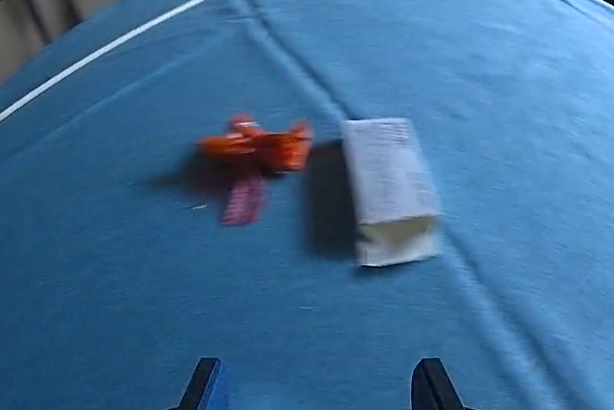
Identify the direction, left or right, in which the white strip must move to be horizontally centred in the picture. right
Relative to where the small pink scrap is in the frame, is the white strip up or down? up
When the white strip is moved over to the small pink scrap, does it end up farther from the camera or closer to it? closer
